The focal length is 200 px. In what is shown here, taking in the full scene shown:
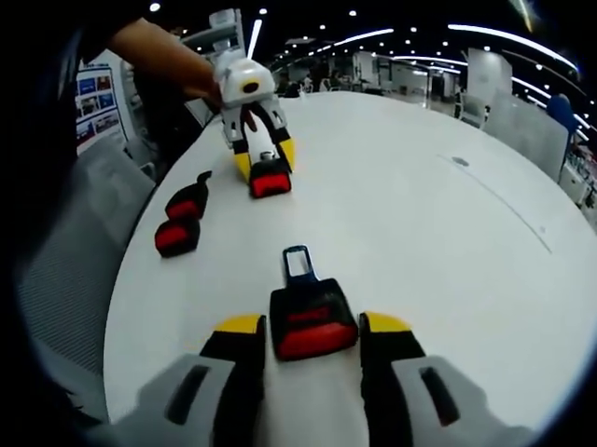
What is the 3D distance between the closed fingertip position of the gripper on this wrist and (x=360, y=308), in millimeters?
35

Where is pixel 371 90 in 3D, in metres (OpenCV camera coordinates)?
(1.738, -3.659, 4.063)

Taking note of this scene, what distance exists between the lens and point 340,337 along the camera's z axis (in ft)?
0.31

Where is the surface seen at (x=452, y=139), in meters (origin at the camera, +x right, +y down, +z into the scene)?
(0.412, -0.252, 0.396)

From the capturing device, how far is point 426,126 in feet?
1.57

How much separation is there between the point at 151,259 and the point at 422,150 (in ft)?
1.59

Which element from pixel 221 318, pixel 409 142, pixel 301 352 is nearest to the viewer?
pixel 301 352

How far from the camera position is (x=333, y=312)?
10.3 cm

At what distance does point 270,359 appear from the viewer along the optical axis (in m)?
0.11

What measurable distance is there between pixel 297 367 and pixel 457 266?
0.16 metres

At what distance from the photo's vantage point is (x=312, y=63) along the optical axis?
14.058 feet

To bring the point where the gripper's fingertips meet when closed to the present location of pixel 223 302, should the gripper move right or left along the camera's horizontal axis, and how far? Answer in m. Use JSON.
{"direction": "left", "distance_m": 0.071}

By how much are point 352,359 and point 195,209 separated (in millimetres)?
222

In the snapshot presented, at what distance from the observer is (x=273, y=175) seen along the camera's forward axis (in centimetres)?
22.4

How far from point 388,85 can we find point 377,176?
6.02 metres

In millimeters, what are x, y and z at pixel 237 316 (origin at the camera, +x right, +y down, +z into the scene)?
(-52, 66, 132)

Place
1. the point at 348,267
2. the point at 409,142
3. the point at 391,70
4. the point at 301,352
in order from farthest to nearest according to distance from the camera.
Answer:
the point at 391,70 > the point at 409,142 > the point at 348,267 > the point at 301,352

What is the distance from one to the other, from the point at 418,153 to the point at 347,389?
38.2 cm

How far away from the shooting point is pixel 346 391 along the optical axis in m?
0.09

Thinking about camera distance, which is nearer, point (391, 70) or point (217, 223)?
point (217, 223)

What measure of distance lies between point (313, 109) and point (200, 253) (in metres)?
0.75

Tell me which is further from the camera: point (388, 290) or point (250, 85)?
point (250, 85)

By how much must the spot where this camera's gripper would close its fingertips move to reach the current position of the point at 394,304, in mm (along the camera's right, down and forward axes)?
(60, -7, 0)

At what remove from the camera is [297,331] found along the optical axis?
0.318 feet

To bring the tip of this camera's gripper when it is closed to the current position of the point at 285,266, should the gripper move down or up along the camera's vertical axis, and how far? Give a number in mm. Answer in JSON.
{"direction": "up", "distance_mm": 31}

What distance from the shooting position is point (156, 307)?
0.14 metres

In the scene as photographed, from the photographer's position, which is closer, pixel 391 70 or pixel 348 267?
pixel 348 267
